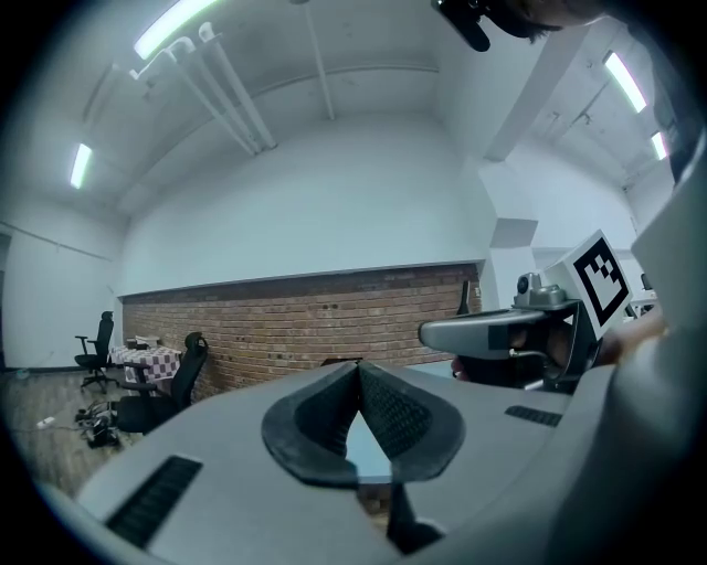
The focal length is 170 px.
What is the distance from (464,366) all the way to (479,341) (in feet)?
0.168

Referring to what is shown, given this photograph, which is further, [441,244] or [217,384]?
[217,384]

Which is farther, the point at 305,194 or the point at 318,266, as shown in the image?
the point at 305,194

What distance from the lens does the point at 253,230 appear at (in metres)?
1.162

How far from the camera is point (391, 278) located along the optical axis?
1138mm

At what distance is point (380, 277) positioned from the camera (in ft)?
3.765

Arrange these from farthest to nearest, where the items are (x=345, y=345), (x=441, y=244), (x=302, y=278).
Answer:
(x=302, y=278) > (x=345, y=345) > (x=441, y=244)

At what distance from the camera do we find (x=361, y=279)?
1.159 m

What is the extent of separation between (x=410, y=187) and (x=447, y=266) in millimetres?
638

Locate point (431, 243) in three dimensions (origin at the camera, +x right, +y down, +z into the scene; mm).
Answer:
(491, -237, 1005)

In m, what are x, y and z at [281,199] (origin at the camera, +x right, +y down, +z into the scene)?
(-0.585, -0.641, 1.179)

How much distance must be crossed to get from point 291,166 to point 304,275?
39.10 inches

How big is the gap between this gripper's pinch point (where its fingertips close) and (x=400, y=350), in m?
1.076

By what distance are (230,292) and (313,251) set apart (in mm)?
882

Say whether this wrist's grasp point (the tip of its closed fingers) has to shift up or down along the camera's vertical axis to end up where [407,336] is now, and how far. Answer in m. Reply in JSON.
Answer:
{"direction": "down", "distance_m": 0.327}

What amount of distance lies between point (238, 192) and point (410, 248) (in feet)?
5.189

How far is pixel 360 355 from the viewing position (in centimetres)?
107.4

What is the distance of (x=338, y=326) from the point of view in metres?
1.122

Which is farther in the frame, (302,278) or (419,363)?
(302,278)

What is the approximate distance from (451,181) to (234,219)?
5.873 feet

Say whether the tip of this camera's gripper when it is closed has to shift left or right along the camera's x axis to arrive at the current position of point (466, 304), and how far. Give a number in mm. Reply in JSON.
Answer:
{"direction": "right", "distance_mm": 597}

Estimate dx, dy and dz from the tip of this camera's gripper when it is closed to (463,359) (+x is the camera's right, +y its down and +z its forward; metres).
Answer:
(0.098, 0.025, 0.028)

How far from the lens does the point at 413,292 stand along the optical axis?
3.629 ft

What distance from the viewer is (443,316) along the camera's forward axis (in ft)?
3.472

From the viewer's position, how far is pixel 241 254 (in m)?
1.141

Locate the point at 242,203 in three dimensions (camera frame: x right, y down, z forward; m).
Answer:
(-0.988, -0.672, 1.224)

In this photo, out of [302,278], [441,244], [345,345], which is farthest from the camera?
[302,278]
